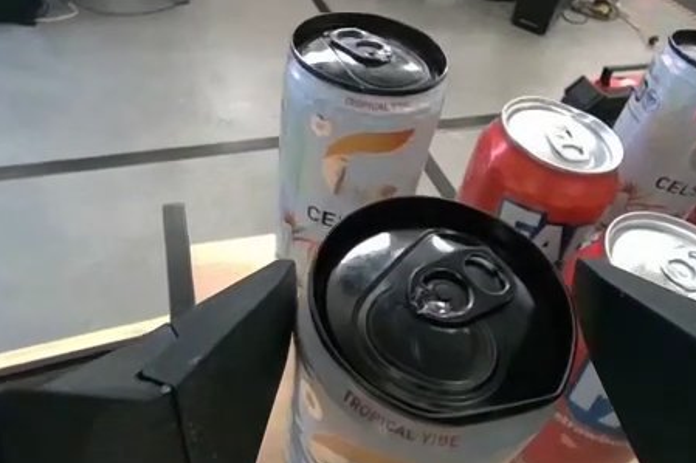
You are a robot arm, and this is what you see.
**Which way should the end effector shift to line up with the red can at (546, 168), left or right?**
Right.

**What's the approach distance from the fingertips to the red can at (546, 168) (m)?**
0.098 m.

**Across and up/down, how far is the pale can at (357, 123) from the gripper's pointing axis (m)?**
Left: 0.022 m and up: 0.023 m.

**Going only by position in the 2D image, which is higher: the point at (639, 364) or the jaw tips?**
The jaw tips.

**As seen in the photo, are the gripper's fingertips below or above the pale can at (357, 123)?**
Below.

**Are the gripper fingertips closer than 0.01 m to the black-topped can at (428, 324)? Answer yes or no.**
No.

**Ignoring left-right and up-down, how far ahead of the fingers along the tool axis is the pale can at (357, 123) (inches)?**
2.3 in.

